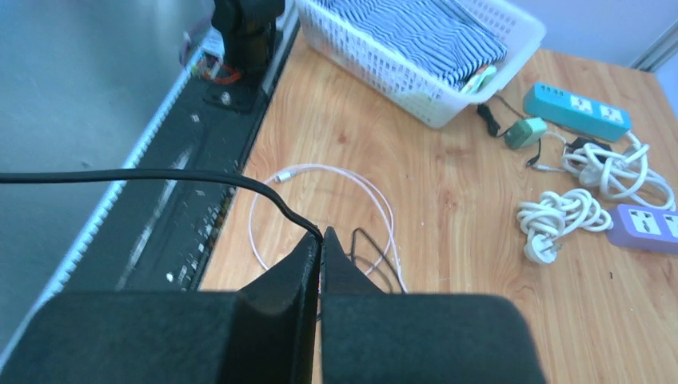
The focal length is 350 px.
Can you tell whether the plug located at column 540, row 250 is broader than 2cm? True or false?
true
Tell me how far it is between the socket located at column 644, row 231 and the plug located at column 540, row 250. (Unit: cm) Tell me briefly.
Roughly 17.0cm.
